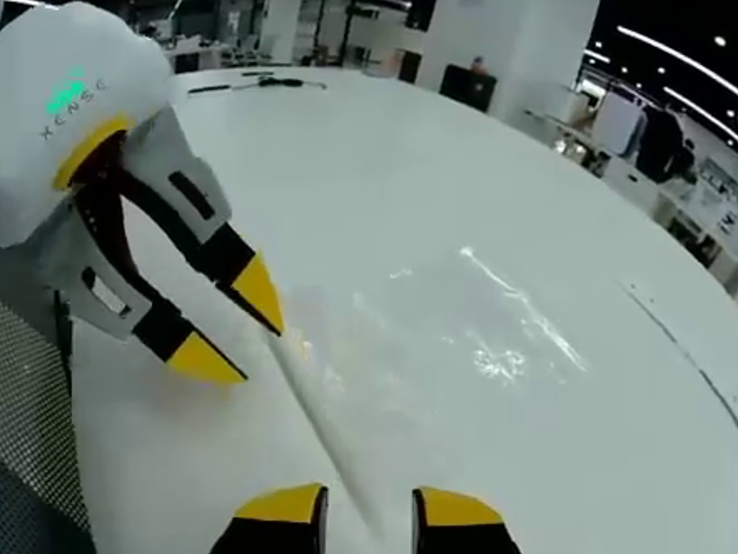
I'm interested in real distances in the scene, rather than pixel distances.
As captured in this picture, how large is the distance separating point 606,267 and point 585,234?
0.09 m

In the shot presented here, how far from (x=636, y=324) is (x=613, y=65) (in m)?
5.26

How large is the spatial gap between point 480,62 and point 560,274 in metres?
2.20

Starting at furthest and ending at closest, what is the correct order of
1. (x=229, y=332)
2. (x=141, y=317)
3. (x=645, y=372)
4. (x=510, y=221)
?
(x=510, y=221)
(x=645, y=372)
(x=229, y=332)
(x=141, y=317)

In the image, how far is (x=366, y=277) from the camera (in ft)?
0.94

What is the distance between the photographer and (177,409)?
0.17 metres

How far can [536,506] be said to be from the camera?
0.16 metres

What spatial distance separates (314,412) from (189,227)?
0.393 ft

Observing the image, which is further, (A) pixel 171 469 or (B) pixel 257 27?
(B) pixel 257 27

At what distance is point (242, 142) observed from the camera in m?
0.48

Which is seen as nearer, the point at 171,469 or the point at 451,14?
the point at 171,469

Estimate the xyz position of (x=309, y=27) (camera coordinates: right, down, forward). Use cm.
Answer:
(-78.6, -342.3, 386.3)

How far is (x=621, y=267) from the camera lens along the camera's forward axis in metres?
0.43

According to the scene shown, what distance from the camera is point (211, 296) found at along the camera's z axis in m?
0.24

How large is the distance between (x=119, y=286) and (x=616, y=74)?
218.50 inches

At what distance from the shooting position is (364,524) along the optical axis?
0.462 ft

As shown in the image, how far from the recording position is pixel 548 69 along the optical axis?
1.93m

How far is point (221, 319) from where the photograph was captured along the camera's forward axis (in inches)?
8.81

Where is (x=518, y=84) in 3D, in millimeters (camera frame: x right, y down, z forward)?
(975, -1301, 1932)

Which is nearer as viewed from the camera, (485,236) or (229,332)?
(229,332)

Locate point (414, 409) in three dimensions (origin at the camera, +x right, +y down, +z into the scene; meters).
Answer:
(0.028, 0.079, 0.200)

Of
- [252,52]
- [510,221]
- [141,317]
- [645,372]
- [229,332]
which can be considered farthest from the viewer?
[252,52]

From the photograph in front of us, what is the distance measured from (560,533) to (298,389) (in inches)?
7.25
